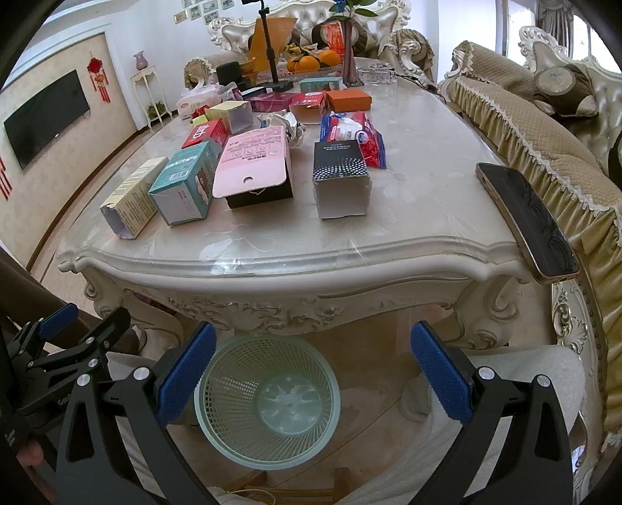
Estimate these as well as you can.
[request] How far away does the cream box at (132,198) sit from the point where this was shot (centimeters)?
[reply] 19.6
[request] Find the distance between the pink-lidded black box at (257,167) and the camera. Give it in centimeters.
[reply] 17.5
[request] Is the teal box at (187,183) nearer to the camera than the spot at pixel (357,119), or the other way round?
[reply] teal box at (187,183)
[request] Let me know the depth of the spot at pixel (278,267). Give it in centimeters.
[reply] 17.3
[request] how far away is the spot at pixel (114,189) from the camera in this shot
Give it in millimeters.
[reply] 320
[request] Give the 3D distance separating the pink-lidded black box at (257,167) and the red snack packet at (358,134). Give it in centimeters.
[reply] 11.7
